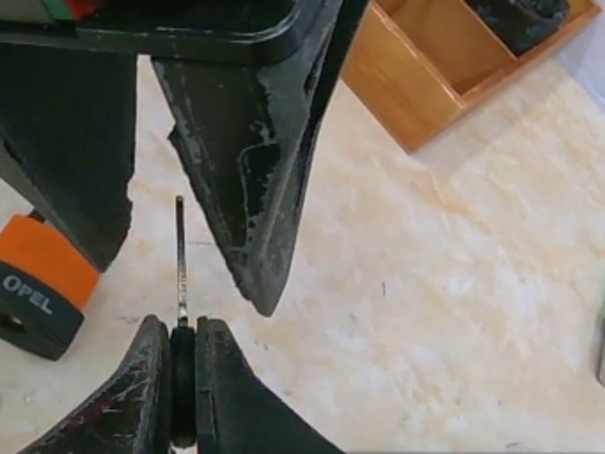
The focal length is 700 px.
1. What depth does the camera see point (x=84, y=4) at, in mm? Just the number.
94
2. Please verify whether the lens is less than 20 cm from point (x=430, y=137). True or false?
False
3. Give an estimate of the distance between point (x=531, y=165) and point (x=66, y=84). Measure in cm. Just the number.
42.0
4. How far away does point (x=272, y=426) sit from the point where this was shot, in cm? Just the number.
8.8
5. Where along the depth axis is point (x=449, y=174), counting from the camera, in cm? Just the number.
45.3
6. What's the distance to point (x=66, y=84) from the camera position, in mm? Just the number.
145
